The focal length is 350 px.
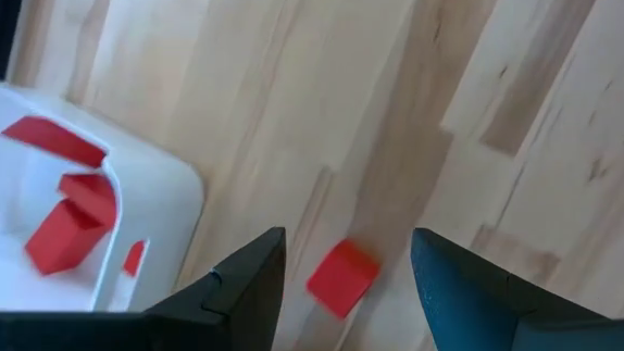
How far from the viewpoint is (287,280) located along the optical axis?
240 millimetres

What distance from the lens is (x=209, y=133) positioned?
0.256 m

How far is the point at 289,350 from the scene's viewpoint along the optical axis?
0.242 meters

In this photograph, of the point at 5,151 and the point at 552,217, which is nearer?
the point at 552,217

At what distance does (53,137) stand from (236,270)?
24.8cm

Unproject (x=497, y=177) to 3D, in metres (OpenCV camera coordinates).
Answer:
(0.104, 0.001, 0.194)

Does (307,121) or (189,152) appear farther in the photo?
(189,152)

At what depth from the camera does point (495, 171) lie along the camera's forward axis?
0.194 meters

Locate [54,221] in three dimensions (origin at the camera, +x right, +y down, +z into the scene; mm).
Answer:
(-193, 34, 266)

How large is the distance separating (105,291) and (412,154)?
7.72 inches

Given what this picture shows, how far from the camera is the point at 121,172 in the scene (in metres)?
0.191

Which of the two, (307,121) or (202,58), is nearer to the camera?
(307,121)

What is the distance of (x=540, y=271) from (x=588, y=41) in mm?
123

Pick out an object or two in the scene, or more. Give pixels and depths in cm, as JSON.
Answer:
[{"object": "red block", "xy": [341, 278], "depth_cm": 19.9}]

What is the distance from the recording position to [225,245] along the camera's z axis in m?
0.255

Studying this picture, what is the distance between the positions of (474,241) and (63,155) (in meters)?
0.292

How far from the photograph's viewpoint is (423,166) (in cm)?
20.7

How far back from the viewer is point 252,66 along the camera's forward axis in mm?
242
